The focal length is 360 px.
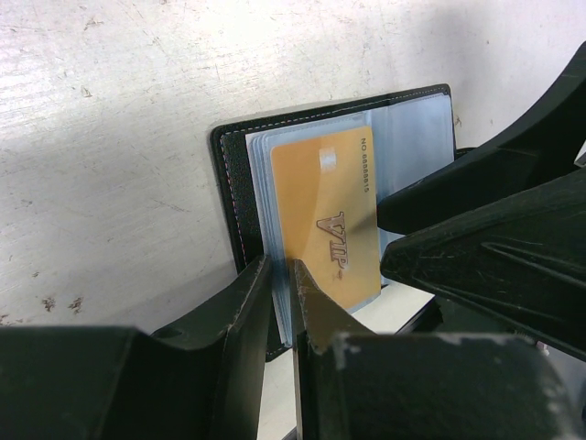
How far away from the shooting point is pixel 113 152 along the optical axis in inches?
4.48

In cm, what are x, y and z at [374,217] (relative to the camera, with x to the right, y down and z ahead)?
(4.0, -0.3, 17.5)

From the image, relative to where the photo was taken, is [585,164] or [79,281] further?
[585,164]

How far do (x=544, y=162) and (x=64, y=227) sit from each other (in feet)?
0.619

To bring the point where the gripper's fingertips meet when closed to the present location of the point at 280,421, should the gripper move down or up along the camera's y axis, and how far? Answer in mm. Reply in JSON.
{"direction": "down", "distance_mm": 80}

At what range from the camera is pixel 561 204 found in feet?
0.361

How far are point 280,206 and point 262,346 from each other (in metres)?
0.054

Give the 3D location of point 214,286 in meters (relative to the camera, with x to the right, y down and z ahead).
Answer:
(-0.030, 0.025, 0.143)

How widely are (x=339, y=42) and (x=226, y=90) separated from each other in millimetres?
63

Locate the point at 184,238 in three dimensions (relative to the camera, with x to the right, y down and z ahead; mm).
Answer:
(-39, 5, 132)

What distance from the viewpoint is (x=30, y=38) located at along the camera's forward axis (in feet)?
0.319

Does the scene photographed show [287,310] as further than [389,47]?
No

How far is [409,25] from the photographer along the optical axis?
189 millimetres

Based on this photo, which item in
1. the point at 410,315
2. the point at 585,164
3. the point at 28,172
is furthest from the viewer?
the point at 410,315

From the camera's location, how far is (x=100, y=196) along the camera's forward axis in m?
0.113

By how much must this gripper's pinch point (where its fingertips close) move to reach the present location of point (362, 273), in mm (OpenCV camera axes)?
(40, 7, 28)

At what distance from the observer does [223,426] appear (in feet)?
0.236

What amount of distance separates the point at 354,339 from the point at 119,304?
0.362ft

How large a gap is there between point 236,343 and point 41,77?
92mm

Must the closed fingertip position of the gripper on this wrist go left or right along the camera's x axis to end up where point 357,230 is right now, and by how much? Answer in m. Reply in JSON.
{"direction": "right", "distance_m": 0.036}

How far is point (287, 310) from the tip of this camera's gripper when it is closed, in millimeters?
24

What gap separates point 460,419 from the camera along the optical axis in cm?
2.9

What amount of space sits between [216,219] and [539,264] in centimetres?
11.4

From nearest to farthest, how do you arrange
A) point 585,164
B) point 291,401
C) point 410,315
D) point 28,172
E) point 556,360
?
1. point 28,172
2. point 585,164
3. point 291,401
4. point 410,315
5. point 556,360

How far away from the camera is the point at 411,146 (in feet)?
0.630

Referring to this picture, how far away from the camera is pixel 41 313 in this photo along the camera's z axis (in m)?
0.108
